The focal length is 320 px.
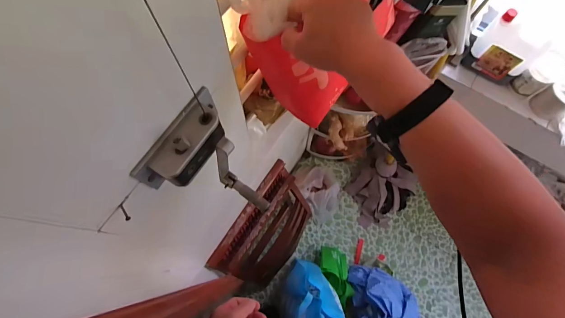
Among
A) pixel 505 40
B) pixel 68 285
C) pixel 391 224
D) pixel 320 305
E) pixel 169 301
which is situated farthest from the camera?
pixel 391 224

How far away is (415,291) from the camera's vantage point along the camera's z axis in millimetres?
1368

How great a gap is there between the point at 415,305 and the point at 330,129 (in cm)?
74.7

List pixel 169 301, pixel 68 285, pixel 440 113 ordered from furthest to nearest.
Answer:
pixel 169 301 → pixel 68 285 → pixel 440 113

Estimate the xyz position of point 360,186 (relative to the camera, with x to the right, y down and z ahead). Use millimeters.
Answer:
(372, 130, 1497)

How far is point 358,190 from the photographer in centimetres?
150.1

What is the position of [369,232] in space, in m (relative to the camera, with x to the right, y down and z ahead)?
(0.401, 0.334, 1.460)

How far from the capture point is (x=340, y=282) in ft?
4.167

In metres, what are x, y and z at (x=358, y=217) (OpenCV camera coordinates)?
(0.355, 0.271, 1.475)

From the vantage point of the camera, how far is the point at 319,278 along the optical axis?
110.9 cm

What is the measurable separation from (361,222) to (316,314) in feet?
1.734

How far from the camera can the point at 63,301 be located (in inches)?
14.52

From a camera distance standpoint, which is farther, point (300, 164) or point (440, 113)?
point (300, 164)

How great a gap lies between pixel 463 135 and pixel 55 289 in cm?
45.6

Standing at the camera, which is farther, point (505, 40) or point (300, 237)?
point (300, 237)

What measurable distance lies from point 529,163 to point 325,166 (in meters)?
0.816

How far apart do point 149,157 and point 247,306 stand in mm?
380

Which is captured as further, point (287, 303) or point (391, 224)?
point (391, 224)

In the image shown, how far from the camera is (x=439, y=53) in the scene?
0.790 metres

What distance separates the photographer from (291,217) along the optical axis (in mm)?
1337

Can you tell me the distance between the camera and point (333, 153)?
1.467m

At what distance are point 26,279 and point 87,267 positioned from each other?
0.085 m

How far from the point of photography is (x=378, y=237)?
145.3cm
